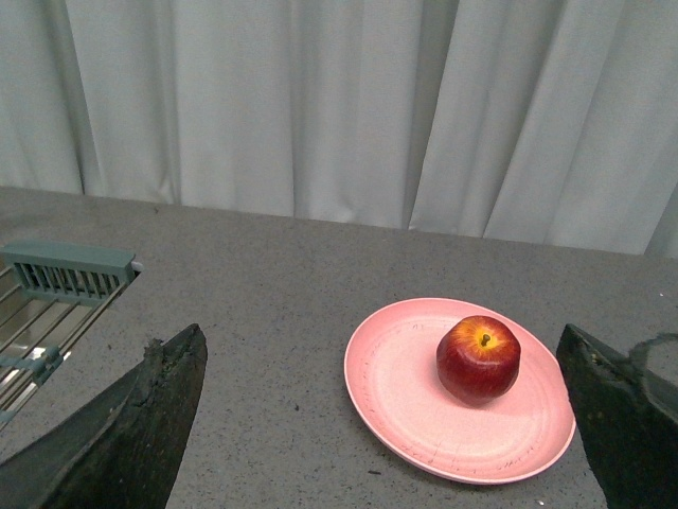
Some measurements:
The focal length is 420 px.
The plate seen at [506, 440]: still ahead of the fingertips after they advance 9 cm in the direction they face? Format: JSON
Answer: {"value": true}
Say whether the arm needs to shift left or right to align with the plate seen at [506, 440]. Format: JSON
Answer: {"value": "right"}
